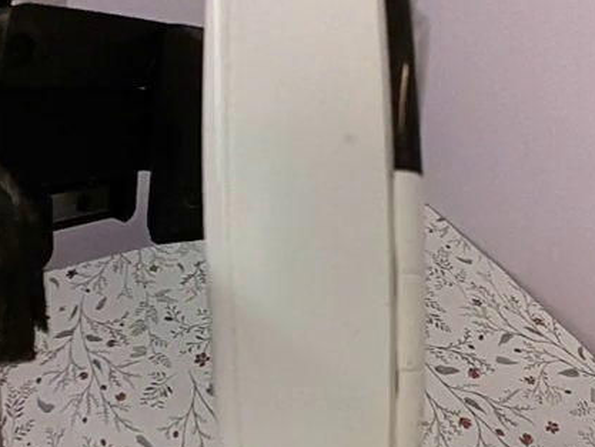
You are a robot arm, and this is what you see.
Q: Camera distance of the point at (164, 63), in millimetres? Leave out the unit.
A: 134
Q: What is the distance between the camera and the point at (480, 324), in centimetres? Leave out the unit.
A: 60.1
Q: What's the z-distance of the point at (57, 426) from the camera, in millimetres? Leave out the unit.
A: 449
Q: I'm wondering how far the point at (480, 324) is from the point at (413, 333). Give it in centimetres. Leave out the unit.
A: 60.5
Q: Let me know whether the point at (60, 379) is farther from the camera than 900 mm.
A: No.
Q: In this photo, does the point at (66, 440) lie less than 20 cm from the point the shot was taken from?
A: No.
